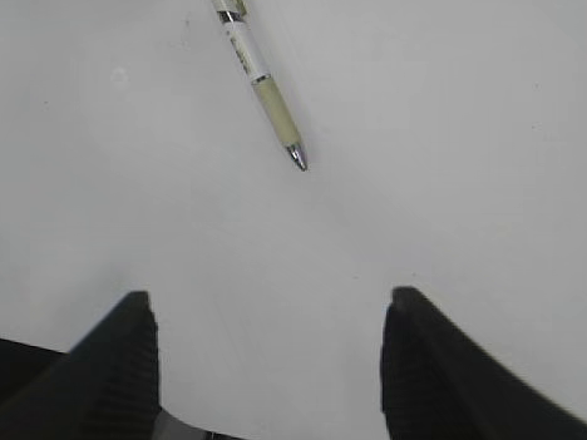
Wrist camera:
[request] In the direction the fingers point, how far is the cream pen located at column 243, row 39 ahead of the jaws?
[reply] 9.0 in
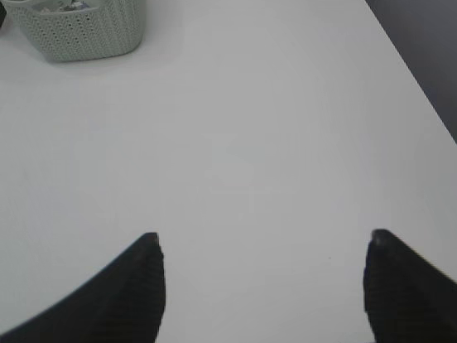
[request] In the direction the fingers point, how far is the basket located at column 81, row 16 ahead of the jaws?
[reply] 15.1 in
